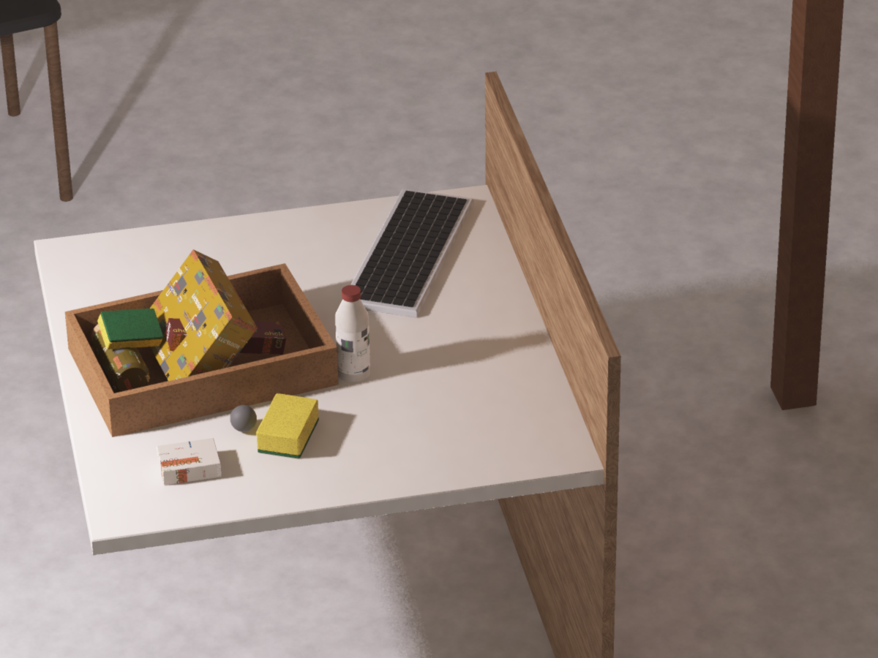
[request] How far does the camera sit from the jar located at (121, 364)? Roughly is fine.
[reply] 5.2 m
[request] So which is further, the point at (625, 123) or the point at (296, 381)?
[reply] the point at (625, 123)
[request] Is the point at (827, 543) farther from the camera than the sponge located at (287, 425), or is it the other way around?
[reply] the point at (827, 543)
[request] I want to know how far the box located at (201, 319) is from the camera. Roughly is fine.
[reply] 5.2 m
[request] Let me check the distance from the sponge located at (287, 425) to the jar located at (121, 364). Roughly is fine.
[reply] 0.3 m
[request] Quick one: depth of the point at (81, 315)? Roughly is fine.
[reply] 5.3 m
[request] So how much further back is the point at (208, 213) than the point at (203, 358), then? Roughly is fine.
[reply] 1.7 m
